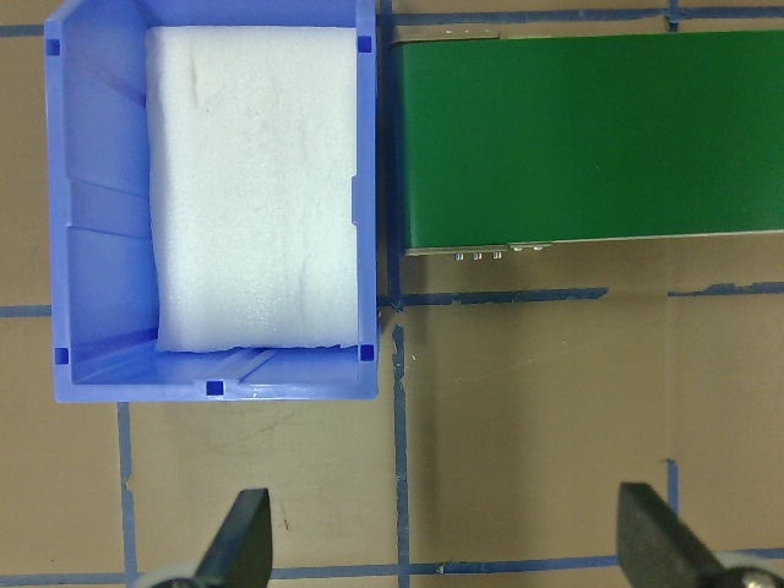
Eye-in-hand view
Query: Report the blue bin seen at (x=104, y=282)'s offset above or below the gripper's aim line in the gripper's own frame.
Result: 4.0 centimetres up
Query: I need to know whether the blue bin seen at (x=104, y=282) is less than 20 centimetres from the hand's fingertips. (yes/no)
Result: no
